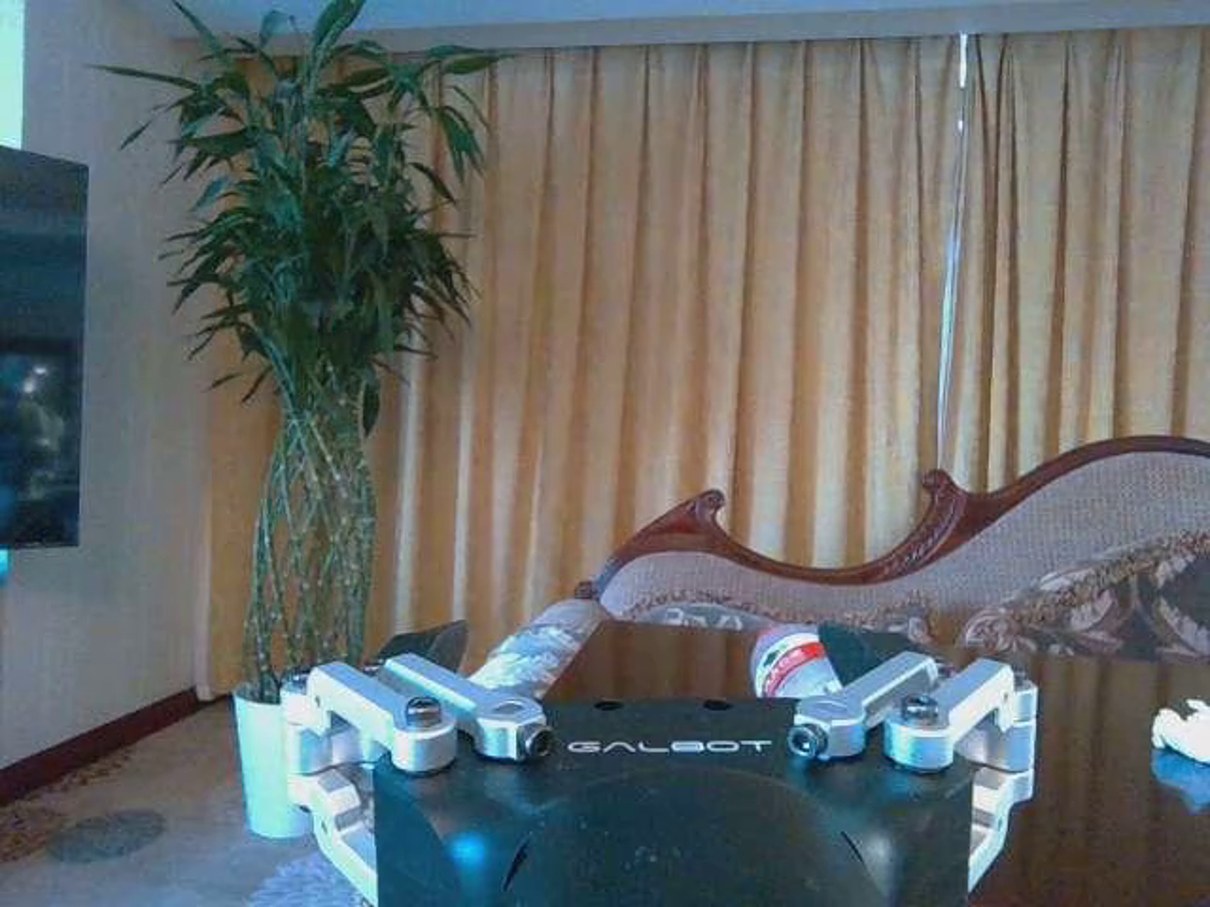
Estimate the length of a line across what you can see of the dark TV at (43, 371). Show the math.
Real size ≈ 92.9 cm
Edge pixels: (43, 157), (43, 545)
Apparent size = 545 − 157 = 388 px
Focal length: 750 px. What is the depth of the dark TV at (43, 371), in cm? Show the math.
Depth = focal length × real size ÷ apparent size = 750 × 92.9 ÷ 388 = 179.6 cm
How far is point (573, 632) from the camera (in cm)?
155.3
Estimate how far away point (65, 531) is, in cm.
181.3
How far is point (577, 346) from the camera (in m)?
2.50
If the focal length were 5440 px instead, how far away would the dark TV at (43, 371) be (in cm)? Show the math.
Depth = focal length × real size ÷ apparent size = 5440 × 92.9 ÷ 388 = 1302.5 cm
